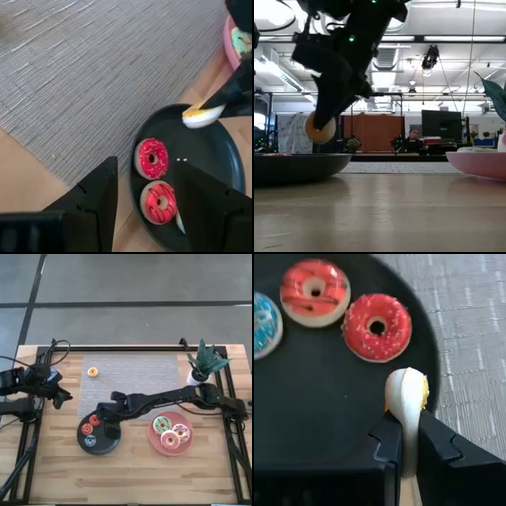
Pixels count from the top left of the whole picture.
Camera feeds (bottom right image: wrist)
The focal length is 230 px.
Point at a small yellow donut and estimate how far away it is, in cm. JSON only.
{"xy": [406, 396], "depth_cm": 9.3}
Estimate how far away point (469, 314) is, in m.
0.199
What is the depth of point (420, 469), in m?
0.085
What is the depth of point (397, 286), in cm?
17.8
